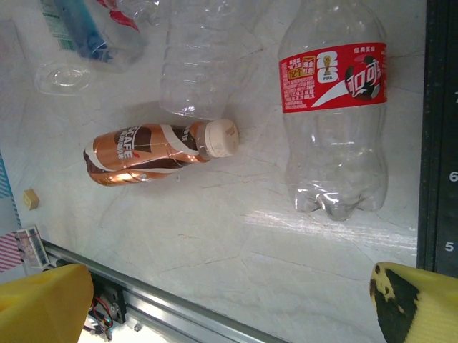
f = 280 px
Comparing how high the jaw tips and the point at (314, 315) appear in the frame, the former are higher.
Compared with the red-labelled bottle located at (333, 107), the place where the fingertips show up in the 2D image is lower.
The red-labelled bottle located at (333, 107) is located 10.5 cm from the end effector's fingertips.
